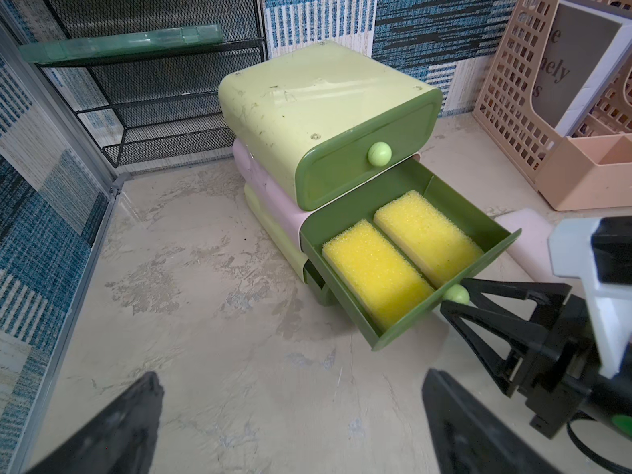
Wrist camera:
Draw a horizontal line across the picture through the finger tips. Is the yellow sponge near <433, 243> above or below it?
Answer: above
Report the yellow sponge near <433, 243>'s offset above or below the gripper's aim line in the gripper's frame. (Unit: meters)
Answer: 0.069 m down
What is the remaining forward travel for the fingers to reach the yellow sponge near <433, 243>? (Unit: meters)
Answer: ~0.225 m
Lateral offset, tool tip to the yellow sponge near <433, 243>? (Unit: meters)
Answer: 0.166 m right
